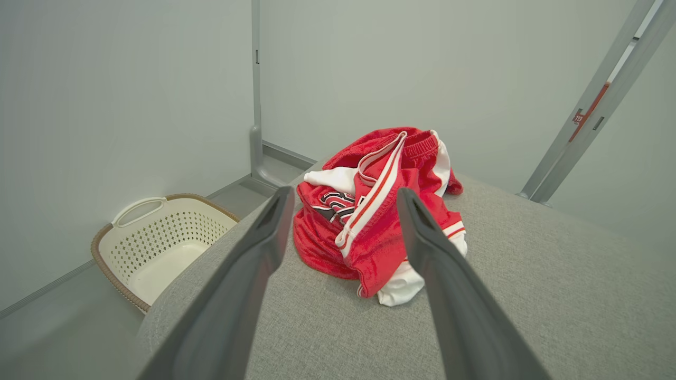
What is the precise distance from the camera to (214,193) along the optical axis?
0.762 meters

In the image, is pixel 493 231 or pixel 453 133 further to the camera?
pixel 453 133

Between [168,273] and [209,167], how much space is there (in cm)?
28.9

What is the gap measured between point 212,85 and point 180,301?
0.541 metres

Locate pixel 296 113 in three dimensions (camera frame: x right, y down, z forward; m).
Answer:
(-0.157, -0.259, 0.986)

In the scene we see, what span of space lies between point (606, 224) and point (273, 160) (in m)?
1.130

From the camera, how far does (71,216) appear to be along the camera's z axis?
1.507 feet

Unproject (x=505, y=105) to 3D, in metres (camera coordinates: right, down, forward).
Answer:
(0.448, -0.203, 0.678)

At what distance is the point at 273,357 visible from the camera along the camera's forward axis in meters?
0.214

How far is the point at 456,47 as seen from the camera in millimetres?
671

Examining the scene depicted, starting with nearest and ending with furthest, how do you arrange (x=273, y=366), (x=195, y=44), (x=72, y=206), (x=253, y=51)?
(x=273, y=366) < (x=72, y=206) < (x=195, y=44) < (x=253, y=51)

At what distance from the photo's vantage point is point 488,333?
0.054 m

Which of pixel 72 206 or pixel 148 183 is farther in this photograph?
pixel 148 183

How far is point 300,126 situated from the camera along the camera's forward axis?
100.1 cm

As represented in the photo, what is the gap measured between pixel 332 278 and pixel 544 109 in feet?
2.337

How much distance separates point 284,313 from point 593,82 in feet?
2.678

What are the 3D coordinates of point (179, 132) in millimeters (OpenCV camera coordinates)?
(-368, -114, 597)

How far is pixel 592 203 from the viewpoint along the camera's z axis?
0.682 m

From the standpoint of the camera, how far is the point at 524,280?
296 millimetres

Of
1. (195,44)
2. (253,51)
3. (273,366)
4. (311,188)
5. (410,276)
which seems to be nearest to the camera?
(273,366)

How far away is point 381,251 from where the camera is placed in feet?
0.815

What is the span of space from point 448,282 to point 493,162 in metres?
0.816

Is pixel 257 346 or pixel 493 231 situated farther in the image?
pixel 493 231
